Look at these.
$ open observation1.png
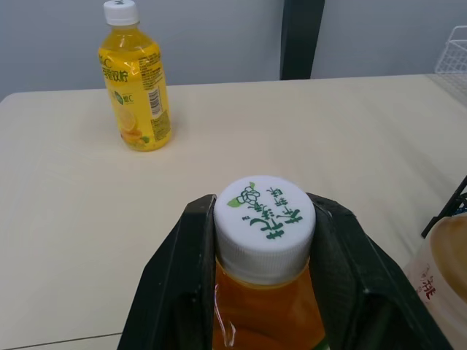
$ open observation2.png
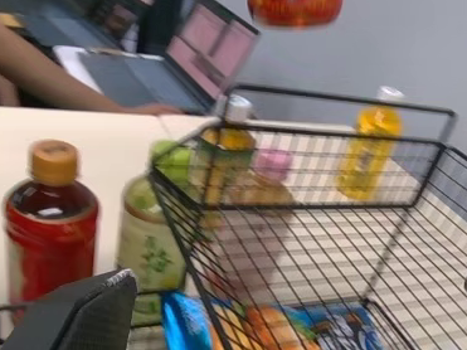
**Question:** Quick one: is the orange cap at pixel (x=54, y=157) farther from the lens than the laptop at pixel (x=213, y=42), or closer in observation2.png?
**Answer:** closer

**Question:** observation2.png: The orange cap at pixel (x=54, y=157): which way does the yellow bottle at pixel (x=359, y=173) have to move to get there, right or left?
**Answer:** left

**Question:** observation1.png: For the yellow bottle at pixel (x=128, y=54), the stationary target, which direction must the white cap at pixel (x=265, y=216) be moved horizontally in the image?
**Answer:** left

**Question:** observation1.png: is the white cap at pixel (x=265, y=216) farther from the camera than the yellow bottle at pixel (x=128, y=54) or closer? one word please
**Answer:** closer

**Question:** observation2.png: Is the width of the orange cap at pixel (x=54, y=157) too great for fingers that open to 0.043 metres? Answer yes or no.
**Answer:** no

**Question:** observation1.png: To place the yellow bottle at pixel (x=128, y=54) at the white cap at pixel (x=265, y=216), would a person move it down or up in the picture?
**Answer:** down

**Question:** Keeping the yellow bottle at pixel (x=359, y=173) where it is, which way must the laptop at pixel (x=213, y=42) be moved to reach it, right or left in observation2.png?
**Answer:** right

